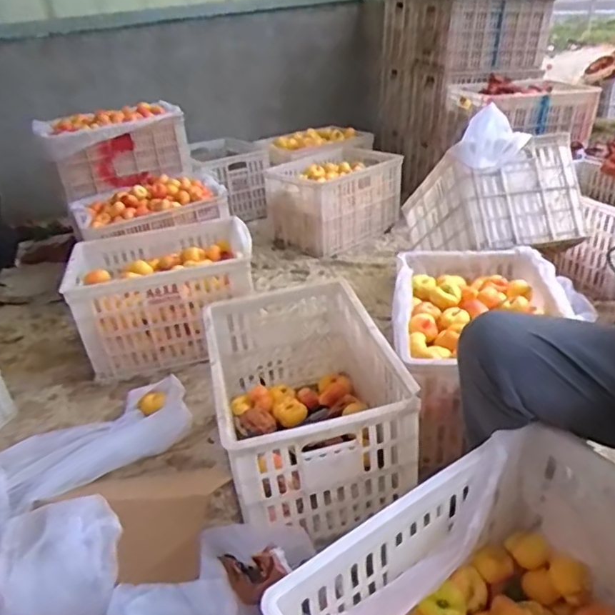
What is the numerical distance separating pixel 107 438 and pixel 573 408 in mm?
918

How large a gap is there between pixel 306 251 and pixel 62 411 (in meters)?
1.006

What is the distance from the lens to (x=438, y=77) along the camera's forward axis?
2.225 meters

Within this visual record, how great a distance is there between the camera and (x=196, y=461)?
3.949 feet

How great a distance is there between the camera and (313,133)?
2414mm

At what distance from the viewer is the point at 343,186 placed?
195.7 cm

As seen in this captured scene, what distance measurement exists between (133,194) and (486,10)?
1493mm

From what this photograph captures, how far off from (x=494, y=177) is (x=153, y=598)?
119.2 centimetres

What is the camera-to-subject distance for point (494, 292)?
124.6cm

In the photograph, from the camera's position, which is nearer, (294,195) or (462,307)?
(462,307)

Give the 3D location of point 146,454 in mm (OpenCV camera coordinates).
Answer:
(-351, 320, 1193)

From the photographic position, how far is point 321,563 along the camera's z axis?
667 millimetres

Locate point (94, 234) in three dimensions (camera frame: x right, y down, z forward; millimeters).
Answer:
(-657, -225, 1695)

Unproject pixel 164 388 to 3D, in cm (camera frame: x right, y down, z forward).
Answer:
(-35.9, 20.5, 137.7)

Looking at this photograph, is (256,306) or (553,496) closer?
(553,496)

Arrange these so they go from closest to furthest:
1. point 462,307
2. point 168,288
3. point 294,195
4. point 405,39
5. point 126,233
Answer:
1. point 462,307
2. point 168,288
3. point 126,233
4. point 294,195
5. point 405,39

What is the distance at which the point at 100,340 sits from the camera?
1.414 meters

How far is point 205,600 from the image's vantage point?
847mm

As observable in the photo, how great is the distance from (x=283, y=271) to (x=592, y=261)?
3.232ft

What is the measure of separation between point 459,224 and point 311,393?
61.2 cm

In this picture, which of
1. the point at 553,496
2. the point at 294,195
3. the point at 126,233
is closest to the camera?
the point at 553,496

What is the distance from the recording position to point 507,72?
2232mm
